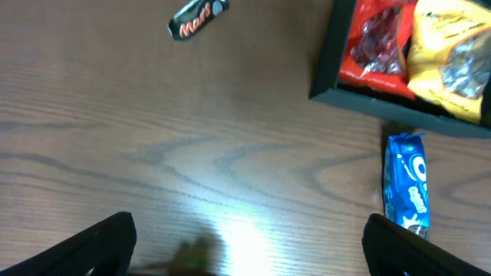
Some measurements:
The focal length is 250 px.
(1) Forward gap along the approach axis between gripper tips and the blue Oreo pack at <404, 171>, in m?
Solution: Estimated 0.177 meters.
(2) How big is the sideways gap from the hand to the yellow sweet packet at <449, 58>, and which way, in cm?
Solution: Roughly 22.9 centimeters to the right.
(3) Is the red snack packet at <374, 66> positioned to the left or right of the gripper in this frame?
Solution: Right, as far as I can tell.
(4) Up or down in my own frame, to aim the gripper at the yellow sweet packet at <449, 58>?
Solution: The gripper should go up.
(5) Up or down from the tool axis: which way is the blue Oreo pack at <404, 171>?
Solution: In the gripper's frame, pointing straight at the blue Oreo pack at <404, 171> requires the gripper to move down.
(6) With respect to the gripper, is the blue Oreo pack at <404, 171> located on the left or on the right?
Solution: Looks like right.
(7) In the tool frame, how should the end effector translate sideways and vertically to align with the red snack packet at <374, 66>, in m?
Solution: It's 0.147 meters to the right and 0.021 meters up in the gripper's frame.
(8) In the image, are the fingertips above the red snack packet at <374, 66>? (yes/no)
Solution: No.
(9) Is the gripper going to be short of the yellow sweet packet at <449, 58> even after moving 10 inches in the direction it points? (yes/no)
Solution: no
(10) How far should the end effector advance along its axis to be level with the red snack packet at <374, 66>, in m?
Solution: Around 0.224 meters forward.
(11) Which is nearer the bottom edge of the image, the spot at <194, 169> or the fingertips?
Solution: The fingertips are closer to the bottom edge than the spot at <194, 169>.
